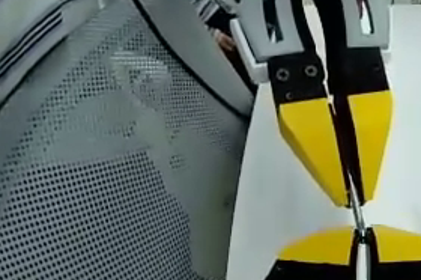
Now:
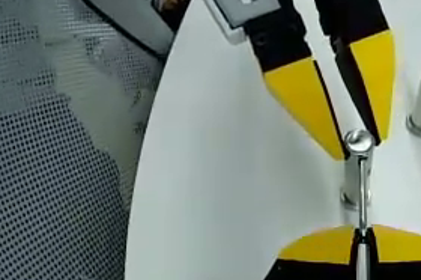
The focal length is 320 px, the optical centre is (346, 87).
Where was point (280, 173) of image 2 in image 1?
hidden
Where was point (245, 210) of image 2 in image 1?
hidden
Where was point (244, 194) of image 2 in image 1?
hidden
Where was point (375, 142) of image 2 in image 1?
moved
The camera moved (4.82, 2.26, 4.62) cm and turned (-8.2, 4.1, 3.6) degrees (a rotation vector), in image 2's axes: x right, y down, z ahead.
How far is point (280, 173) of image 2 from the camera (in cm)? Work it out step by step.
Same point in image 1: hidden, so can't triangulate
Depth ~ 19.3 cm
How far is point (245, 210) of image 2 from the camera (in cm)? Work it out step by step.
Same point in image 1: hidden, so can't triangulate
Depth ~ 17.4 cm
